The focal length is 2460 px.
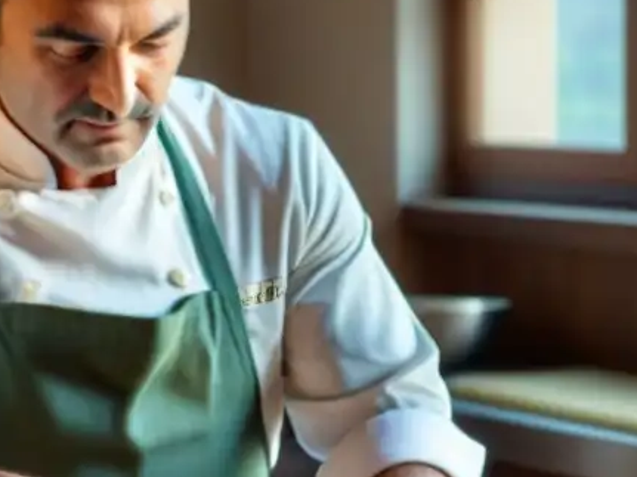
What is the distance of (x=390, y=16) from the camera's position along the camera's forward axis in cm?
406

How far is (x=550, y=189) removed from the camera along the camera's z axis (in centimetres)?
396

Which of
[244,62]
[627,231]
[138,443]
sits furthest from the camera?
[244,62]

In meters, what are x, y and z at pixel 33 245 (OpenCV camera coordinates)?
(-0.28, 0.01, 2.38)

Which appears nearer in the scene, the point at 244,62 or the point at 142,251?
the point at 142,251

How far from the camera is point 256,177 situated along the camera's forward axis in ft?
8.23

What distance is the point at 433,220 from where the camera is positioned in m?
4.02

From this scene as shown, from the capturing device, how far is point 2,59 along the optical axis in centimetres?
231

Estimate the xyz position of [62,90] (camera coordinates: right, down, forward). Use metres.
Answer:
(-0.23, -0.13, 2.23)

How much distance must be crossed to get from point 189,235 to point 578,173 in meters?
1.55

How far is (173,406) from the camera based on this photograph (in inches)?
94.9

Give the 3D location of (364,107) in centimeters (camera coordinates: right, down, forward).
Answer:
(8, -22, 412)

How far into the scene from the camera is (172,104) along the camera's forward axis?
2.53 meters

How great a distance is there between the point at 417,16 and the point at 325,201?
5.15 feet

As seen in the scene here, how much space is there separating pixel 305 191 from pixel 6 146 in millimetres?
330

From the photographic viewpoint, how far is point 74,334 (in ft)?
7.80

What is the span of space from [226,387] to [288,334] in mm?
101

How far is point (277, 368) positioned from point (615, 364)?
137 cm

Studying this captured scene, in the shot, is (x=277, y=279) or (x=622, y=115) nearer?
(x=277, y=279)

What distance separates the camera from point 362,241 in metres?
2.55

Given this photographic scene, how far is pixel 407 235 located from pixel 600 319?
0.43 metres

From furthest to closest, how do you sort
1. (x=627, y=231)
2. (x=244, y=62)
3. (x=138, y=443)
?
(x=244, y=62) > (x=627, y=231) > (x=138, y=443)

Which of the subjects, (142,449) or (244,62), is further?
(244,62)
